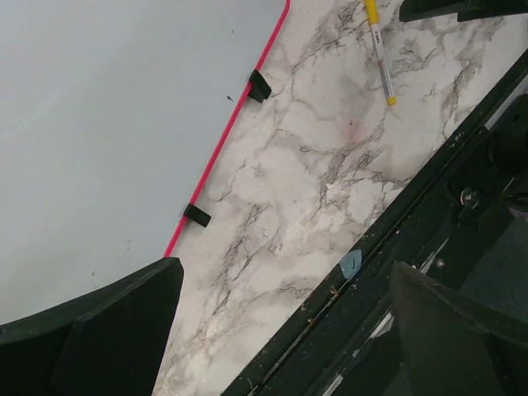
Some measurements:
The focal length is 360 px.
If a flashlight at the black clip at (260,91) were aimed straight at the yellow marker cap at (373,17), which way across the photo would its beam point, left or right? right
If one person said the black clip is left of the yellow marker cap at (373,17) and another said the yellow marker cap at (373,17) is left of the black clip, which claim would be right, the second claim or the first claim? the first claim
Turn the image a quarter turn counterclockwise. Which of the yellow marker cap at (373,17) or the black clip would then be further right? the black clip
